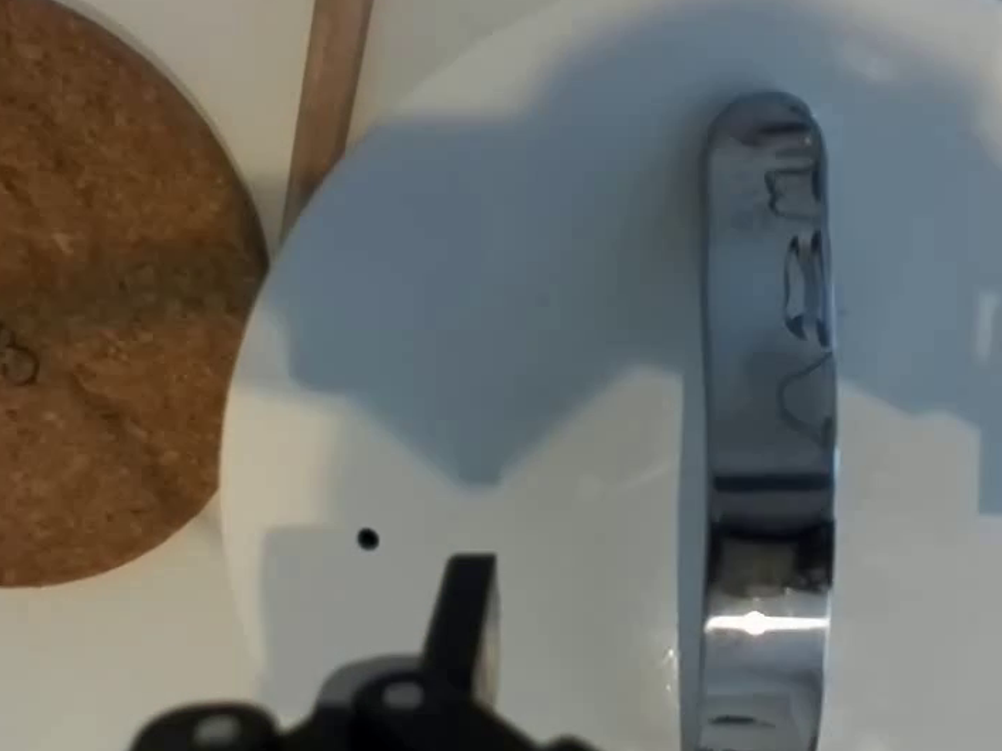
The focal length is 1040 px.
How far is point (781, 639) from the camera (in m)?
0.172
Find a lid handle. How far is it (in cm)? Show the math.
Pixel: (767, 422)
Edges: (703, 457), (833, 459)
Span in the image = sqrt((833 - 703)^2 + (459 - 457)^2) = 130 px
True span ≈ 2.1 cm
Depth = focal length * true span / span in the image = 1040 * 2.1 / 130 = 16.8 cm
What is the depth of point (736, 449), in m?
0.166
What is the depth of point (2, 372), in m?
0.314
